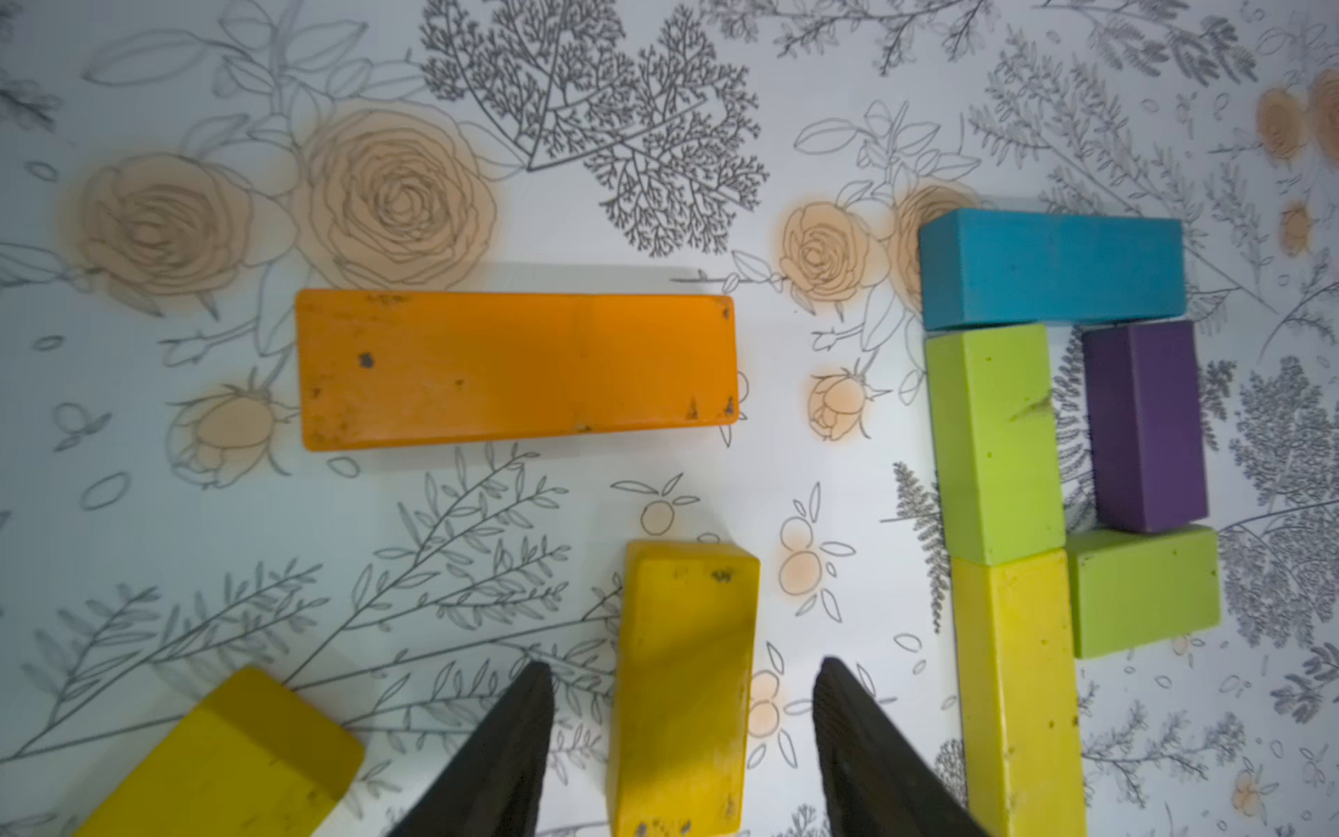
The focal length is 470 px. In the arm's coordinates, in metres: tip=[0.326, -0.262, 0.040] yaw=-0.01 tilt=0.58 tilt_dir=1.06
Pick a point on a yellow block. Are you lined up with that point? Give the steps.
Yellow block: at (684, 629)
Where the gripper would land: (663, 660)
Offset right in the image ≈ 0.005 m
Offset up in the image ≈ 0.006 m
Image right, in the arm's axes = (cos(yaw), sin(yaw)) = (cos(-0.01), sin(-0.01)) = (1.000, -0.010)
Image up, in the arm's axes = (-sin(yaw), cos(yaw)) = (0.010, 1.000)
Move = offset right × image right + offset up × image up = 0.005 × (1.000, -0.010) + 0.006 × (0.010, 1.000) = (0.005, 0.006) m
Goal = tip + move = (0.326, -0.262) + (0.005, 0.006) = (0.331, -0.256) m
Distance to move = √(0.005² + 0.006²) = 0.008 m
Lined up (within 0.02 m)? 0.008 < 0.02, so yes
